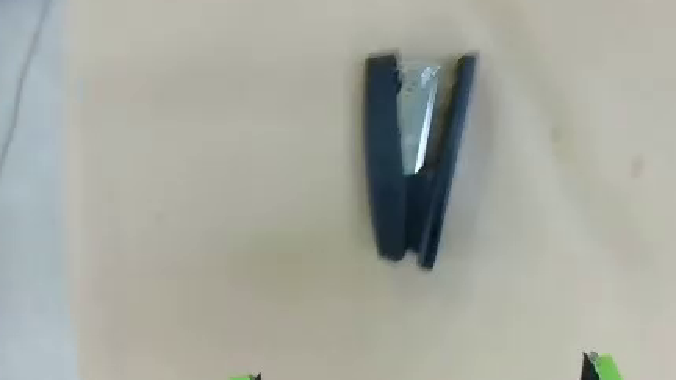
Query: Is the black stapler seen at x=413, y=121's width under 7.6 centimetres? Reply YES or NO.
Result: YES.
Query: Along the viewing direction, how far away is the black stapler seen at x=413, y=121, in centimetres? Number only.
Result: 30.8
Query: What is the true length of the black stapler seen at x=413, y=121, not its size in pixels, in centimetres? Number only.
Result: 10.7
